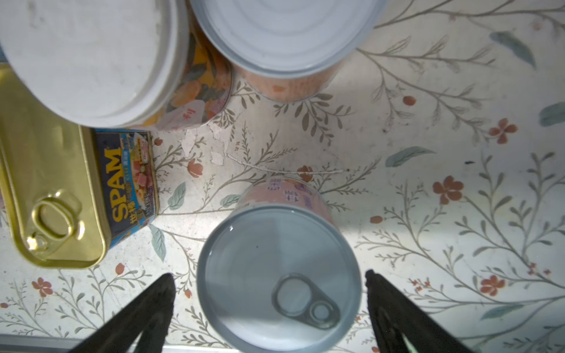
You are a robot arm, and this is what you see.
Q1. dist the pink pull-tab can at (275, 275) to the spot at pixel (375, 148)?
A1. 10.4 cm

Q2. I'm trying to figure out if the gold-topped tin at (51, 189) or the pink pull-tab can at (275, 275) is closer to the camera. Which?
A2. the pink pull-tab can

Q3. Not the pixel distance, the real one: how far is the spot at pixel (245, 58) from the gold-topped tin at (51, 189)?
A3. 12.3 cm

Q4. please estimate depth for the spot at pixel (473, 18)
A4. 11.8 cm

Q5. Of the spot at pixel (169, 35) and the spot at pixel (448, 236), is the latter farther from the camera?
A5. yes

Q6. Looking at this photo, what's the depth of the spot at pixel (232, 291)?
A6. 8.2 cm

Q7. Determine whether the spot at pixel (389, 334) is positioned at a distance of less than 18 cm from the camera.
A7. yes

